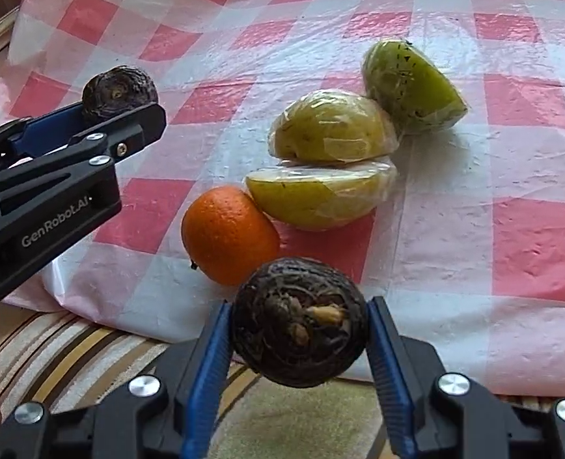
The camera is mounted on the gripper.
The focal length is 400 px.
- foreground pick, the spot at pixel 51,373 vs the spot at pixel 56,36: The spot at pixel 51,373.
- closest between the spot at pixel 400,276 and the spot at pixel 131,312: The spot at pixel 400,276.
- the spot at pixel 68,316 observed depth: 8.4 inches.
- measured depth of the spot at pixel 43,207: 3.9 inches.
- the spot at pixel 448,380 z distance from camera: 3.0 inches.
